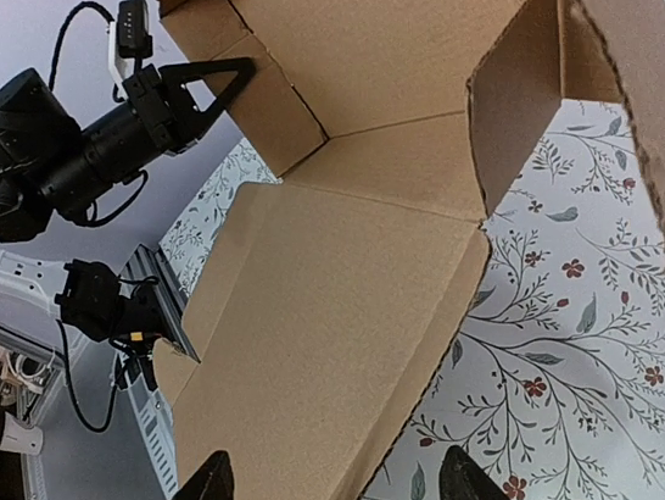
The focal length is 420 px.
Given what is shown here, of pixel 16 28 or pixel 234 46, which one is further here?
pixel 16 28

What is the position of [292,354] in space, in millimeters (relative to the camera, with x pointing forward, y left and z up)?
(209, 20, -54)

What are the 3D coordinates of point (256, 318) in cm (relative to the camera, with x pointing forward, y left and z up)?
(27.3, 5.1, -4.6)

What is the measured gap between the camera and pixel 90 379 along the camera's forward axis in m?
0.60

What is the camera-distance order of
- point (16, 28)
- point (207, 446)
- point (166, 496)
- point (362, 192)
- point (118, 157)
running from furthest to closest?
point (16, 28) → point (166, 496) → point (118, 157) → point (207, 446) → point (362, 192)

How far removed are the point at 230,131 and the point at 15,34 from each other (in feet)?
1.38

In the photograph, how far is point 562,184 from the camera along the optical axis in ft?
1.06

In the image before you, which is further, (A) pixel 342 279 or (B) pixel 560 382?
(B) pixel 560 382

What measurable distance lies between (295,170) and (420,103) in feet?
0.54

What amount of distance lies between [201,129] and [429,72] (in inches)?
7.78

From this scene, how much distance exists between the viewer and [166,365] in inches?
14.55

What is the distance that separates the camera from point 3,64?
443 millimetres

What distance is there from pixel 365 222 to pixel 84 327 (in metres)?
0.43

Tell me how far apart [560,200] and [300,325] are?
9.78 inches

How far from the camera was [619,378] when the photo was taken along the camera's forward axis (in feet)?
0.75

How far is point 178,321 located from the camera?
0.54 metres

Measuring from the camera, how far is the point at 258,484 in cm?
17.6

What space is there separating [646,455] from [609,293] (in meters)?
0.12

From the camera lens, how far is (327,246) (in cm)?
23.0

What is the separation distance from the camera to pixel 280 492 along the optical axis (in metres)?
0.16

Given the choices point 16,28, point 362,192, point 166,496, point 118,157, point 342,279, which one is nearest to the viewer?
point 342,279

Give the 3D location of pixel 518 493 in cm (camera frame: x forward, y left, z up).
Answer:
(23.1, -12.7, -16.6)

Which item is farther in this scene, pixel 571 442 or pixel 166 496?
pixel 166 496
